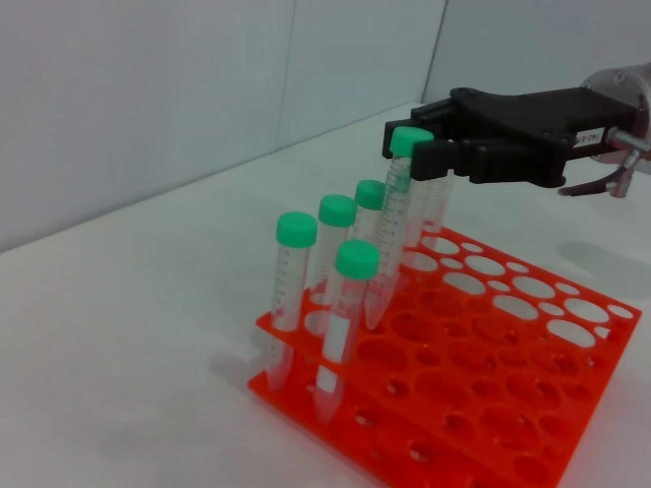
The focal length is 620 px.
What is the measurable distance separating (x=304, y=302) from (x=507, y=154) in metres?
0.134

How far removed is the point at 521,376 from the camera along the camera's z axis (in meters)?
0.356

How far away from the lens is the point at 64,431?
0.311 metres

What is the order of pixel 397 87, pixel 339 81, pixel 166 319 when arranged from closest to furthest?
pixel 166 319, pixel 339 81, pixel 397 87

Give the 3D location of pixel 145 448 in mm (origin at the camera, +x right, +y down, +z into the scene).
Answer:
(-86, 101, 310)

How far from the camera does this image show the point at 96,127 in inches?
18.79

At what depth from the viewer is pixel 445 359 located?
13.77 inches

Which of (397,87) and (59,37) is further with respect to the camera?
(397,87)

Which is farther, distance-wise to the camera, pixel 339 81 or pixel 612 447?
pixel 339 81

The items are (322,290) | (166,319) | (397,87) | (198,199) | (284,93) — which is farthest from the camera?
(397,87)

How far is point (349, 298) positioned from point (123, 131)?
0.290 meters

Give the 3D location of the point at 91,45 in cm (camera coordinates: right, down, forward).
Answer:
(-16.2, -14.4, 44.6)

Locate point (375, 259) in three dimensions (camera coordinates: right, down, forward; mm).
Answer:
(27, 6, 292)

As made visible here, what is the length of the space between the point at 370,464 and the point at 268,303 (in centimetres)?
15.1

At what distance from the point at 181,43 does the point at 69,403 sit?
0.316 meters

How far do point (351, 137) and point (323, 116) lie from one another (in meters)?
0.048

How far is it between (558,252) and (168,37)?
40.0 centimetres

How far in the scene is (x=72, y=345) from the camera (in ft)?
1.203

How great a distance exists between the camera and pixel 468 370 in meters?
0.349

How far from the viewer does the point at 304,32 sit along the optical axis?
0.660m

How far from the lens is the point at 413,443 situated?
1.094 ft

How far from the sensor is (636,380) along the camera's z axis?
0.432m

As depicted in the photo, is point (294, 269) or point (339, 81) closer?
point (294, 269)
